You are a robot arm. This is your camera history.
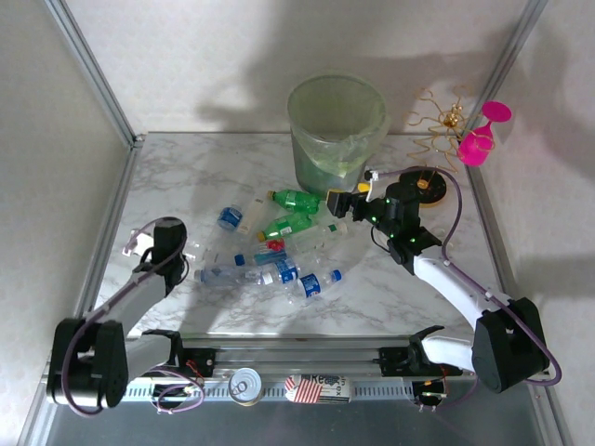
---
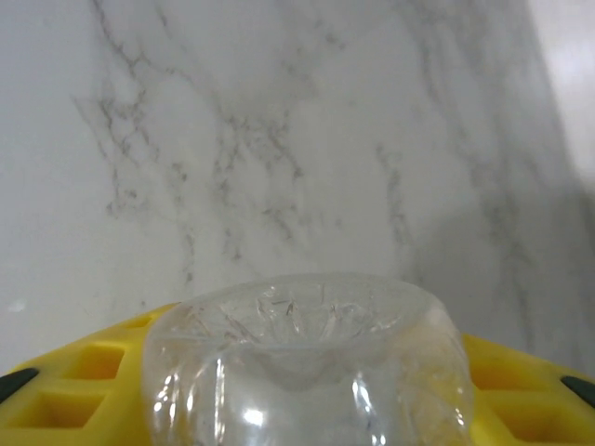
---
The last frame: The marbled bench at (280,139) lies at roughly 18.5 centimetres from the camera.
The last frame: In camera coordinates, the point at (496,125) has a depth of 32.7 centimetres.
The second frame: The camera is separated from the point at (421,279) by 23.5 centimetres.
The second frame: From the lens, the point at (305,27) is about 20.6 centimetres away.
